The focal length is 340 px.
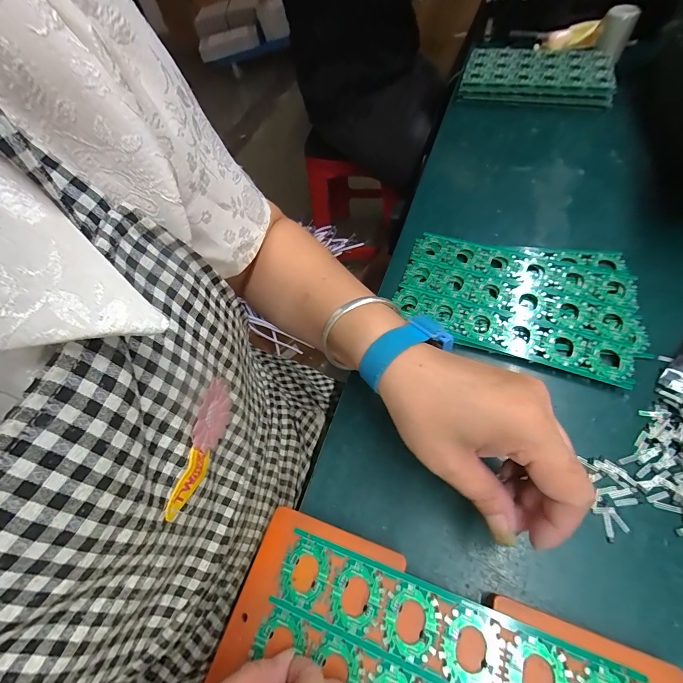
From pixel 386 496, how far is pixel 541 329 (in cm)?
19.8

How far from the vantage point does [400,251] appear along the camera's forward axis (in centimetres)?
38.2

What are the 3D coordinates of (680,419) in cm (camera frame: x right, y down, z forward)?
(25.3, 5.8, 25.5)

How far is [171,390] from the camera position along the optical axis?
158 mm

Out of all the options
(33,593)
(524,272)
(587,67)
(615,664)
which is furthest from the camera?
(587,67)

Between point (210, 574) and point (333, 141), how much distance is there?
39.75 inches

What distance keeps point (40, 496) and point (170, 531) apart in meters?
0.077

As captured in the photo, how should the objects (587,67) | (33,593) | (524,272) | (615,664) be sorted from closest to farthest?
(33,593)
(615,664)
(524,272)
(587,67)

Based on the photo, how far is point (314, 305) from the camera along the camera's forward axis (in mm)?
265

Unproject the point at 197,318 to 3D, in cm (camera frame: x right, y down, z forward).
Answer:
(-7.7, -1.2, 18.2)

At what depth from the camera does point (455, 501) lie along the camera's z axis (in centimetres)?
24.2

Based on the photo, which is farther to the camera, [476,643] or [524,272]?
[524,272]

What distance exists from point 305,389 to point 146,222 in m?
0.253

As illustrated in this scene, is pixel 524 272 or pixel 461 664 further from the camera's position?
pixel 524 272

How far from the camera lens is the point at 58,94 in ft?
0.443

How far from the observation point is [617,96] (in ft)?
1.640

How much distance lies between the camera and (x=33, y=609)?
0.386ft

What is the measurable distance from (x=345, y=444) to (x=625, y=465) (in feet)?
0.664

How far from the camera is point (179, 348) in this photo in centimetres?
16.5

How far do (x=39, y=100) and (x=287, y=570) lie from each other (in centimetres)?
27.0

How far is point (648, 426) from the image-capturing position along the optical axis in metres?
0.258

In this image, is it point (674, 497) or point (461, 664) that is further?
point (674, 497)

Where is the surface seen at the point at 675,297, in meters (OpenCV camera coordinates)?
(0.309, -0.041, 0.317)
